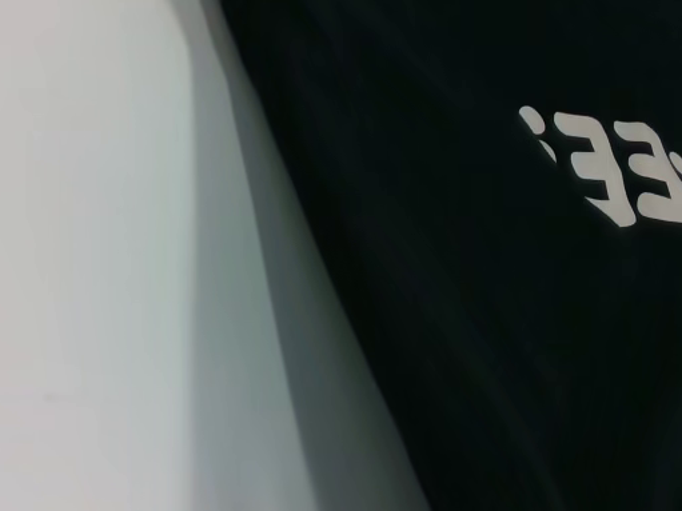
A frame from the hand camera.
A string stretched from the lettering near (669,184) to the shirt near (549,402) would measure 6.0 inches.
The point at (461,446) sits 8.9 inches from the camera.
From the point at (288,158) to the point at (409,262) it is 1.9 inches.
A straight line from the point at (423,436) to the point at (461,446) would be 0.4 inches long.
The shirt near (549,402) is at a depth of 10.4 inches.
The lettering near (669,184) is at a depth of 14.5 inches.
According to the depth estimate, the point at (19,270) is 7.7 inches from the camera.
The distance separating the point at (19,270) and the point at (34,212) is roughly 0.6 inches.
